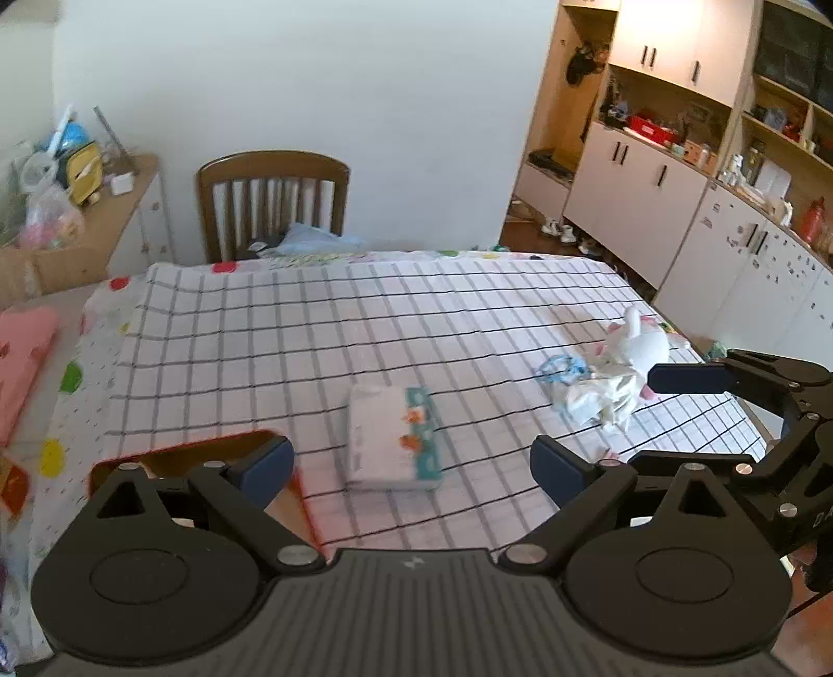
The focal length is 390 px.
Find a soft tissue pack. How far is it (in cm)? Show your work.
Location: (393, 439)
Edges: (346, 437), (437, 437)
Apparent size = 437 − 346 = 91 px
True size ≈ 8.6 cm
Depth = focal length × true size ÷ apparent size = 390 × 8.6 ÷ 91 = 36.9 cm
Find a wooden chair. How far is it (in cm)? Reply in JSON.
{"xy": [274, 201], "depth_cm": 107.4}
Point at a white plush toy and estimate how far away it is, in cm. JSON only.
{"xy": [643, 344], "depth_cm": 46.2}
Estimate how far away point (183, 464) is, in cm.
28.0
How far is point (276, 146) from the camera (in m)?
1.00
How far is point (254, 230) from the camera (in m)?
1.11
